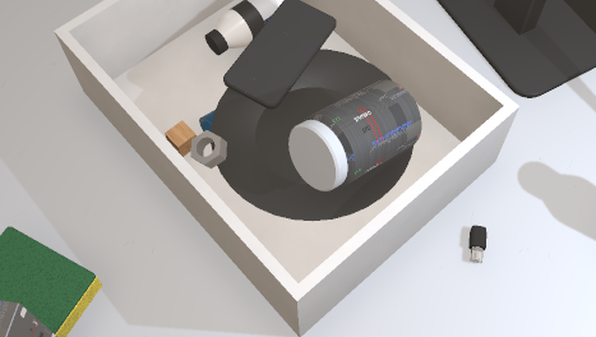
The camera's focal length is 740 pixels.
The sponge near (35, 281) — depth? Roughly is fine.
Answer: 30 in.
What is the direct line distance between the nut near (217, 152) and the jar near (355, 135)? Roughly is fine.
Answer: 6 in.
Give the depth of the nut near (217, 152) relative to the camera. Roughly is fine.
Answer: 29 in.
Work out how far point (380, 206) is from the sponge near (35, 281). Roughly is fine.
Answer: 15 in.
How far back from the lens is point (380, 206)? Roughly is fine.
Answer: 32 in.
